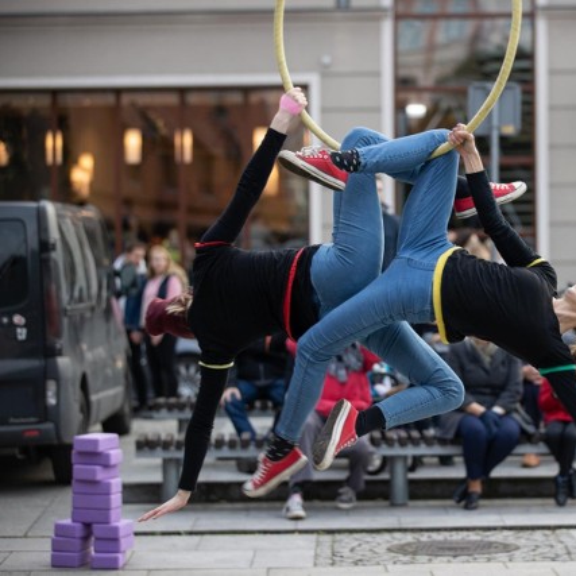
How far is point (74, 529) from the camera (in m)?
10.000
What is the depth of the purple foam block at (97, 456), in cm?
1011.7
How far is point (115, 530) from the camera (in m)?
10.000
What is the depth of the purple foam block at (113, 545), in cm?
999.2
